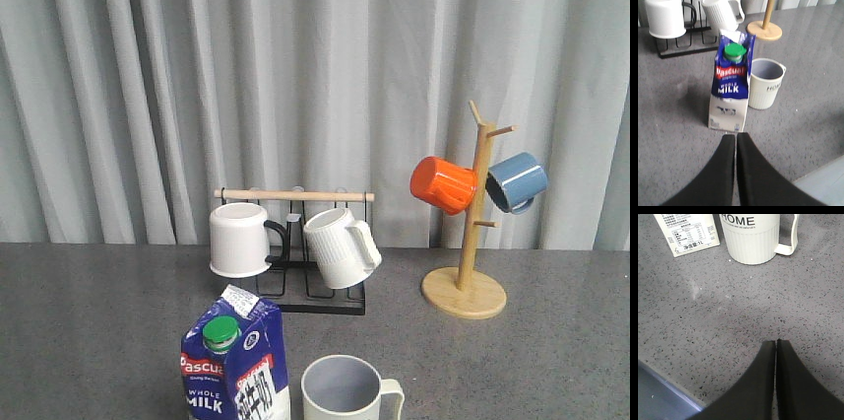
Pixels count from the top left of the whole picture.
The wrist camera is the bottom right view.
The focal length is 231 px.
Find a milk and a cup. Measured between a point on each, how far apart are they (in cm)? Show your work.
Milk: pixel (680, 222), depth: about 30.4 cm
Cup: pixel (752, 228), depth: about 28.3 cm
Offset across the image: about 9.6 cm
Depth offset = 30.4 - 28.3 = 2.1 cm
Distance = sqrt(offset across the image^2 + depth offset^2) = sqrt(9.6^2 + 2.1^2) = 9.8 cm
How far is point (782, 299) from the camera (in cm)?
29.7
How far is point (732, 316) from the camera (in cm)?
28.1
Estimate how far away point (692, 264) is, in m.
0.33
